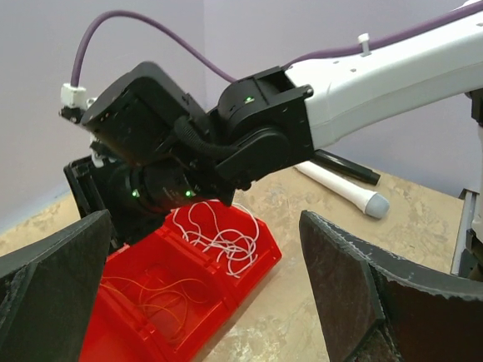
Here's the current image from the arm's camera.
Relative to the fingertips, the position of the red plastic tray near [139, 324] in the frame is lower.
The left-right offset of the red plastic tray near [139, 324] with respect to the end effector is 3.6 inches to the left.
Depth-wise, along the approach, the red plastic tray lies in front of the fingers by 1.5 inches.
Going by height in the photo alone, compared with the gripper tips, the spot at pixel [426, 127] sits higher.
